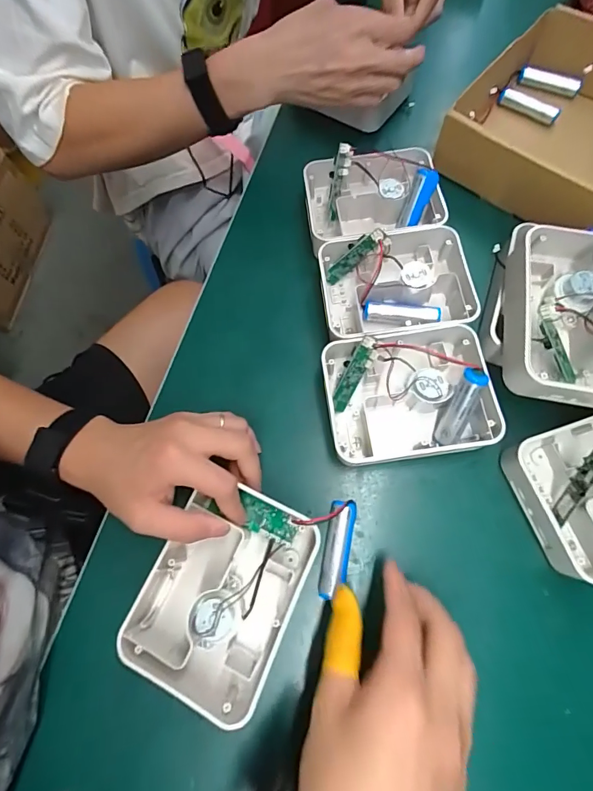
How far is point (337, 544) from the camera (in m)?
0.307
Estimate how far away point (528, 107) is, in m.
0.470
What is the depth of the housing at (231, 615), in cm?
29.8
